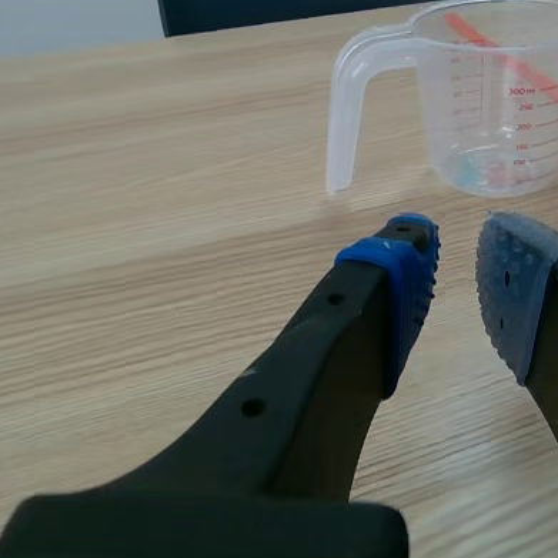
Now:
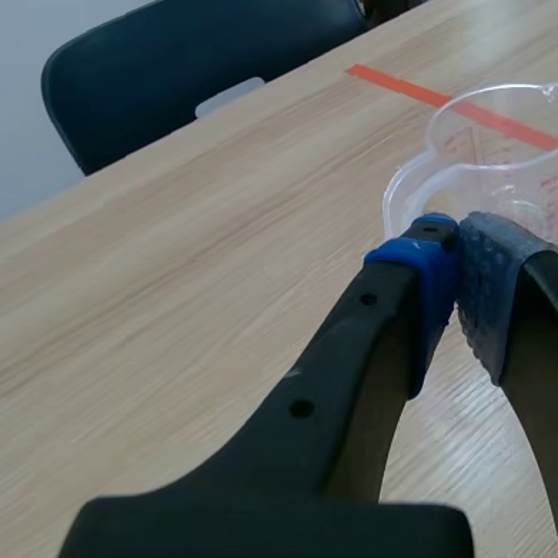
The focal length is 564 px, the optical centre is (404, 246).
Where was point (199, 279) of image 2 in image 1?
[170, 130]
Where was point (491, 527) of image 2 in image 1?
hidden
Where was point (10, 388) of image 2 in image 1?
out of view
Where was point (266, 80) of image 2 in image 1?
hidden
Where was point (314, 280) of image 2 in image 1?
[266, 159]
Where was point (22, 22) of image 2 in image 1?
out of view
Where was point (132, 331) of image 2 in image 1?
[82, 151]
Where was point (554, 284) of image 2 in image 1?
on the gripper
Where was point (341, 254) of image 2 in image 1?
[308, 147]
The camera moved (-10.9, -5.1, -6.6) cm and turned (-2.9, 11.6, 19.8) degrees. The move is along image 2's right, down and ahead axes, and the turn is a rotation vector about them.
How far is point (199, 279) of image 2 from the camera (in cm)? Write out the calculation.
Match in image 1: (170, 130)
Lens distortion: small
Corrected for the turn = (170, 130) rotated by (2.9, -11.6, -19.8) degrees = (-15, 204)
Parallax in x = -15 − 199 = -214 px
Pixels from centre = -15 − 404 = -419 px
Depth = (focal length × move right − pixels from centre × move ahead) / parallax = (564 × (-10.9) − (-419) × (-6.6)) / (-214) = (-6147.6 − 2765.4) / (-214) = -8913 / (-214) = 41.6 cm
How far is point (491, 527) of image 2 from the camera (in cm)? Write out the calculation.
Match in image 1: hidden, so can't triangulate
Estimated depth ≈ 25.2 cm
